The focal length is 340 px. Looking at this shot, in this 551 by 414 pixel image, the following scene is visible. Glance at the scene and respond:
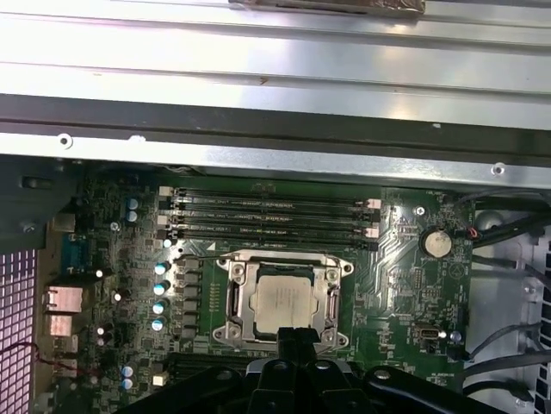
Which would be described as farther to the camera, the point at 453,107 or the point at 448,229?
the point at 453,107

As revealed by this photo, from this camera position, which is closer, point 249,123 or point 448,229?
point 249,123

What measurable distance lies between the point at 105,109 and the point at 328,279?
7.61 inches

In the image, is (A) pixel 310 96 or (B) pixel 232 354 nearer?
(B) pixel 232 354

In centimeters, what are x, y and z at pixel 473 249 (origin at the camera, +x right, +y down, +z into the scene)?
(16.4, 3.1, 27.8)

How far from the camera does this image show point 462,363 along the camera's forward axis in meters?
0.265

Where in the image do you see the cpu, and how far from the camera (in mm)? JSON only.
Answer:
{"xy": [285, 301], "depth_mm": 253}

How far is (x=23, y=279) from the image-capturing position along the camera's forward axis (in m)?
0.212

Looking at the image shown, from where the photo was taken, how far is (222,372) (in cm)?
10.9

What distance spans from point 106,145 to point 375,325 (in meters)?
0.231

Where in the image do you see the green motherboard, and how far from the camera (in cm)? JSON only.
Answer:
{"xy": [405, 259], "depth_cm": 26.2}

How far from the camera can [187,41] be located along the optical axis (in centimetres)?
28.0

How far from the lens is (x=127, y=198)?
259mm

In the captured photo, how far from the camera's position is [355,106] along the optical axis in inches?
11.14

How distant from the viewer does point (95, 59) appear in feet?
0.909

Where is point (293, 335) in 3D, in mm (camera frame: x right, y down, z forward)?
(8, 54, 149)

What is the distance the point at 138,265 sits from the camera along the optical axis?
259 millimetres

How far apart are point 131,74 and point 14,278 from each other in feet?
0.574

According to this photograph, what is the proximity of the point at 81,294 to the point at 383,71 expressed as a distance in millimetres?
287
